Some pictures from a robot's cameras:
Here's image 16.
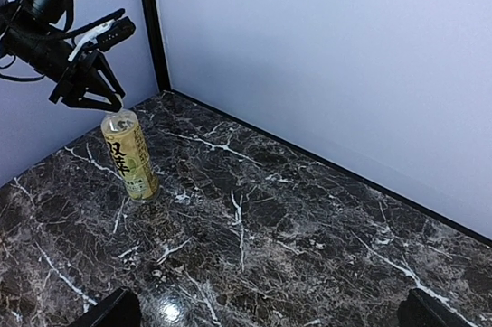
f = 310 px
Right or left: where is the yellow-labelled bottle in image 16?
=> left
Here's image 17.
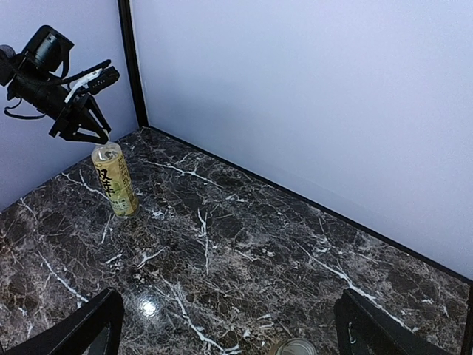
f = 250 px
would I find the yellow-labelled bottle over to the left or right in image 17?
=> left
